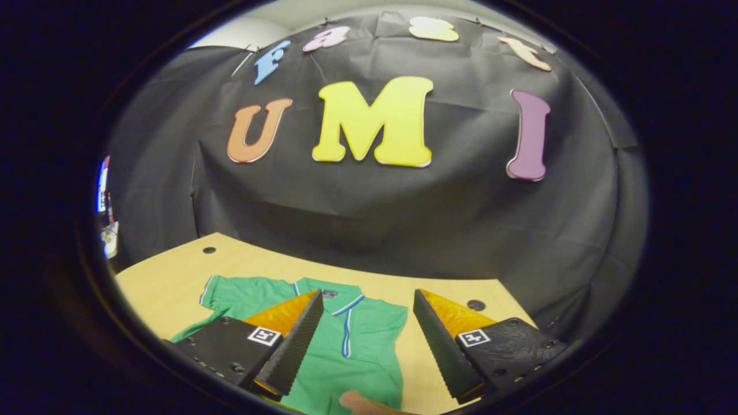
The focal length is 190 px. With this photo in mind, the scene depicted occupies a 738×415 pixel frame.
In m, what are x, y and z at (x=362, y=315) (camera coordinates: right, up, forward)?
(-0.019, -0.249, 0.338)

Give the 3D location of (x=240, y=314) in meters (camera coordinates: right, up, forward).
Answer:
(-0.277, -0.245, 0.255)

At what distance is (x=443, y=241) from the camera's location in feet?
1.589

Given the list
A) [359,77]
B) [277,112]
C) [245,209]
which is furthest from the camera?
[245,209]

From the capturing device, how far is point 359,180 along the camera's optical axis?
0.486 metres

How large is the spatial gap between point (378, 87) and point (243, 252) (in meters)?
0.763

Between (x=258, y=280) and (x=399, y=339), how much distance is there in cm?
38.8

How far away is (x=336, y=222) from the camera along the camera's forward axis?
0.530 meters

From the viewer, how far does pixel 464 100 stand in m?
0.366

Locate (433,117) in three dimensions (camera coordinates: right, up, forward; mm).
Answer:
(163, 284, 404)

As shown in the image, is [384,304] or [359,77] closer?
[384,304]

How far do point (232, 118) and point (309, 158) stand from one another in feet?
1.878

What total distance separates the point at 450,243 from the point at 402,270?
176 mm

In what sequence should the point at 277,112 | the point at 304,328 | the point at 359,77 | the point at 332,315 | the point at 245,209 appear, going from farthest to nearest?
the point at 245,209, the point at 277,112, the point at 359,77, the point at 332,315, the point at 304,328

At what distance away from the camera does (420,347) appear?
0.835 feet

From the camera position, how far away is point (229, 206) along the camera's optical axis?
63.5 centimetres

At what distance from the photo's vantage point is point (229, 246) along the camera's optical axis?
54.6 centimetres

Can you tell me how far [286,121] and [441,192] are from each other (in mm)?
571

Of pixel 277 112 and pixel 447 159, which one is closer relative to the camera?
pixel 447 159

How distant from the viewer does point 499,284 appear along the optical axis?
449 mm

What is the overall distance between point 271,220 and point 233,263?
0.227 meters

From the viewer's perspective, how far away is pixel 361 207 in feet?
1.629

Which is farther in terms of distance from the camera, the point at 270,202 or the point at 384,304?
the point at 270,202
